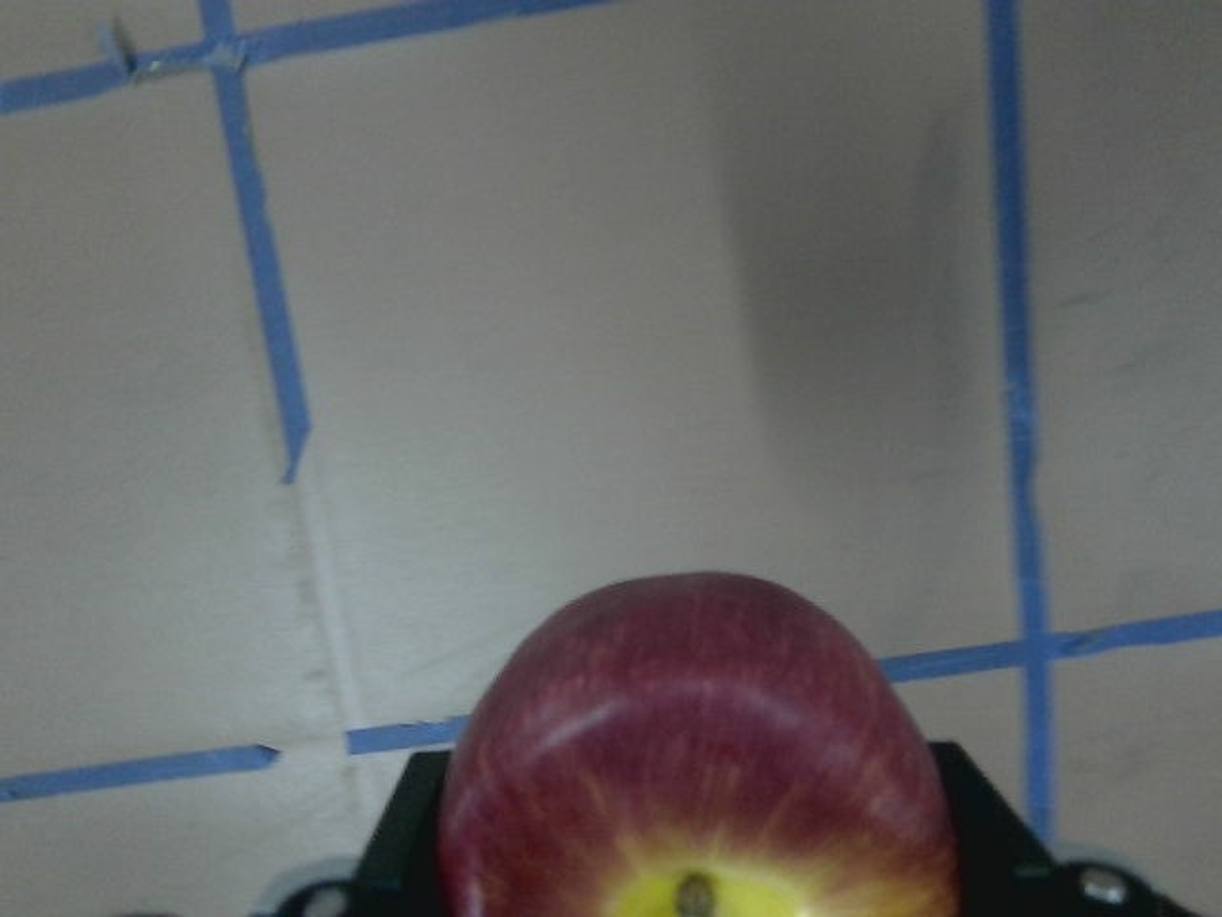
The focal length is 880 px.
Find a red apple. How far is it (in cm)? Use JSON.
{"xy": [690, 749], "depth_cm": 11.4}
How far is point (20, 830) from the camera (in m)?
0.33
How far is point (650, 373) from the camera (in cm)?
29.4
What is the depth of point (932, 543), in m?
0.30
